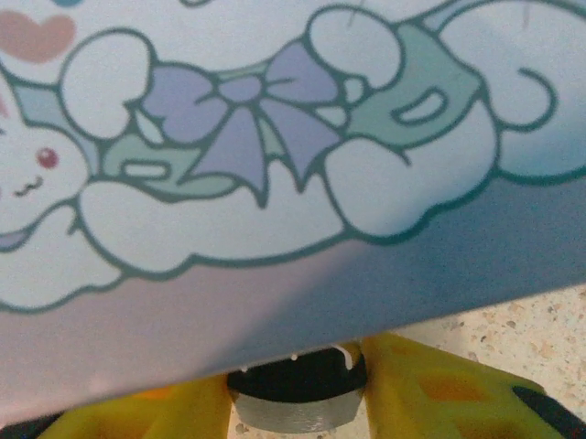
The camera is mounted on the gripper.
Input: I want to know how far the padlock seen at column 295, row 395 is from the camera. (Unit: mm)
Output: 76
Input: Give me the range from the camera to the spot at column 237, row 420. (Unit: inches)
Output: 4.1
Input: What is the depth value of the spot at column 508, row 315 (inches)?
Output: 4.2
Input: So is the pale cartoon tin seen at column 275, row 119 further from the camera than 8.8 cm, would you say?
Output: no
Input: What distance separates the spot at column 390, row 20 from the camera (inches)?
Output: 1.4
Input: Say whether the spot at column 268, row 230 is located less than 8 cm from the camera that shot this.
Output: yes
